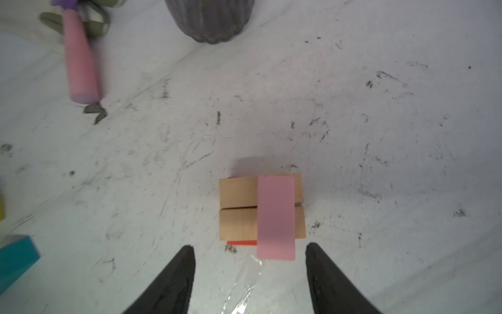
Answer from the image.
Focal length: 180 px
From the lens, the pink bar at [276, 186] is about 5.7 inches away.
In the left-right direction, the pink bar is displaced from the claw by 1.0 inches to the right.
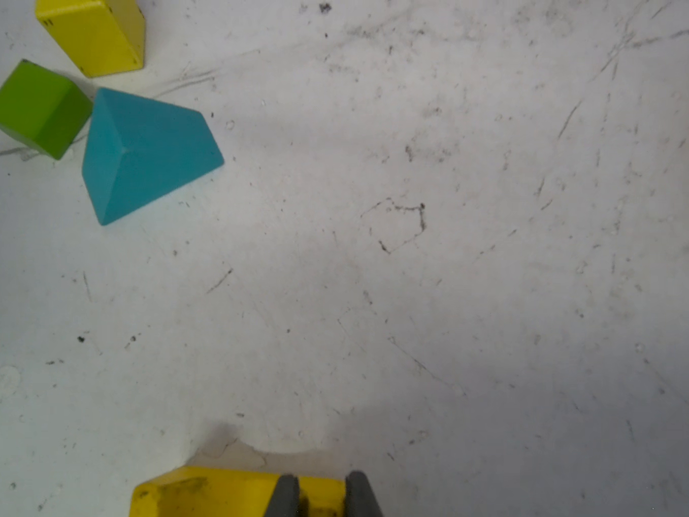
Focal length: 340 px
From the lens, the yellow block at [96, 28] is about 5.7 inches away.
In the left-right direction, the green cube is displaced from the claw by 4.6 inches to the left.
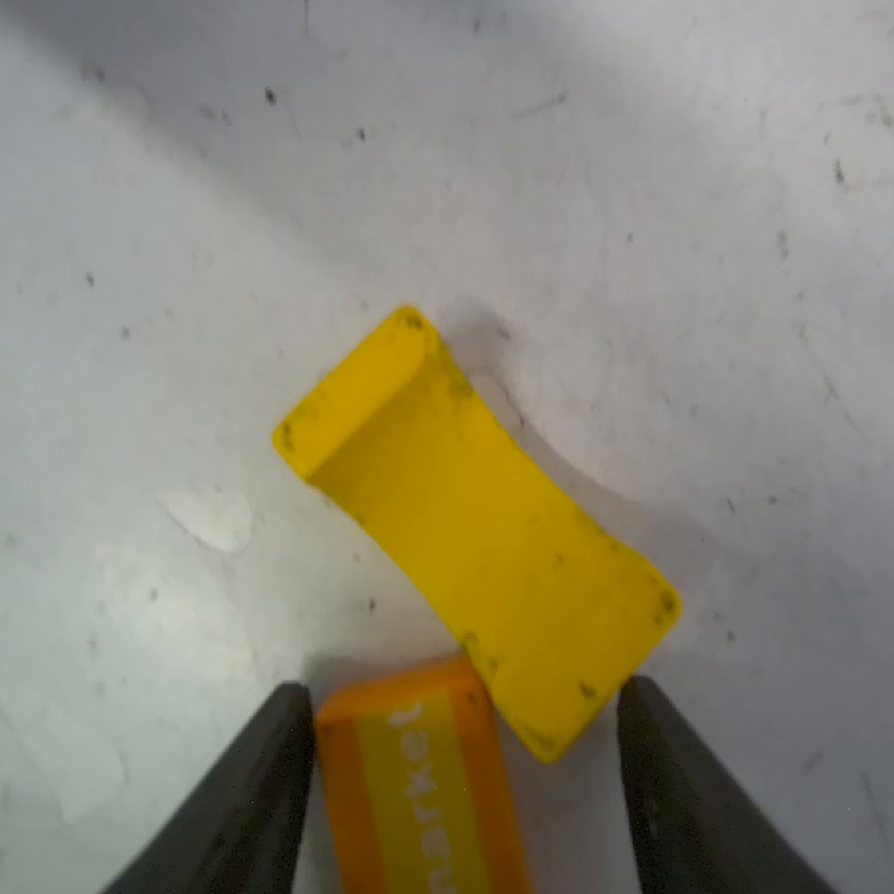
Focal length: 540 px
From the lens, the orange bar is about 3.3 inches away.
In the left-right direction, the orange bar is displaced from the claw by 0.2 inches to the left.
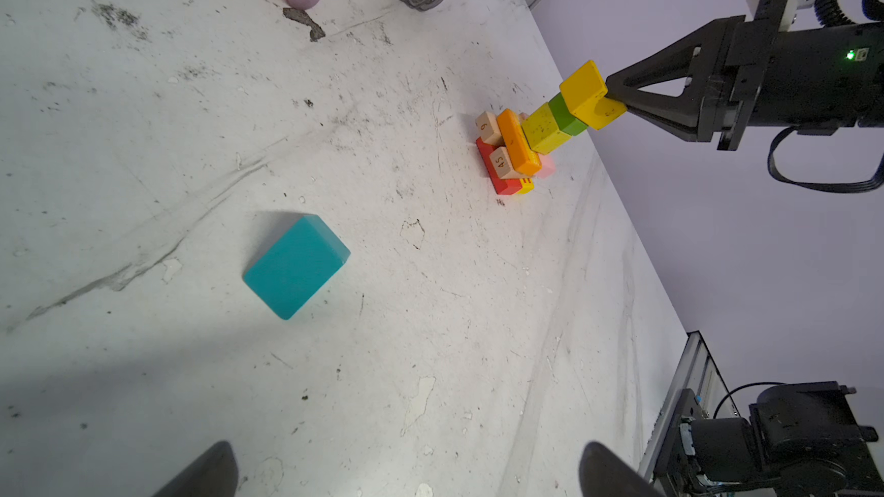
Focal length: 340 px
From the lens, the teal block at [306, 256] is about 6.5 inches away.
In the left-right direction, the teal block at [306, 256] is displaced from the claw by 1.9 inches to the left.
